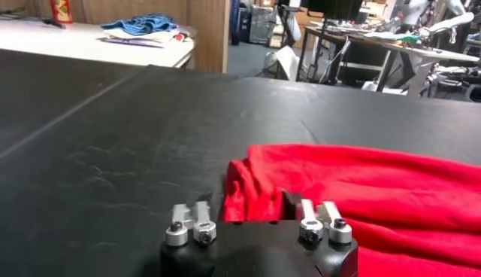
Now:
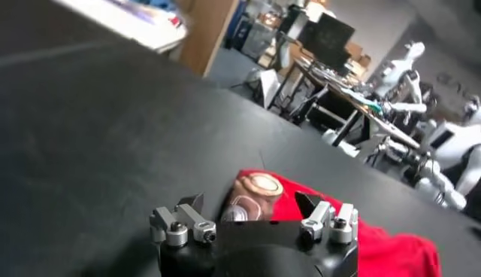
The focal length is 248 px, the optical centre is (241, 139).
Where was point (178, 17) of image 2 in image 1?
[181, 32]
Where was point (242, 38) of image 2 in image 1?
[246, 28]
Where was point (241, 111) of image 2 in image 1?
[270, 91]
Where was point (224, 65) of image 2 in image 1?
[238, 60]
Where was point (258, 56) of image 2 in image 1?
[268, 39]
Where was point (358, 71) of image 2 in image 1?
[377, 10]
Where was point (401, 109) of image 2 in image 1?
[442, 28]
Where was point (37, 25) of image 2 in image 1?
[70, 83]
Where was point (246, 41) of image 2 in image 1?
[251, 30]
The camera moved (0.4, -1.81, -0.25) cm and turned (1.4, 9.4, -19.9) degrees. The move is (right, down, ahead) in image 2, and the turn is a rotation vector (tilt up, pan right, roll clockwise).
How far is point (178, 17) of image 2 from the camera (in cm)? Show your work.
Same point in image 1: (181, 32)
Lens distortion: small
Corrected for the turn = (181, 32) rotated by (-1.4, -9.4, 19.9) degrees = (179, 13)
Disparity in y = 13 − 17 = -4 px, too small to triangulate
Depth ≈ 91.1 cm
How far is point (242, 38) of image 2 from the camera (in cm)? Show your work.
Same point in image 1: (246, 28)
Lens distortion: small
Corrected for the turn = (246, 28) rotated by (-1.4, -9.4, 19.9) degrees = (242, 37)
Disparity in y = 37 − 38 = -1 px, too small to triangulate
Depth ≈ 651.2 cm
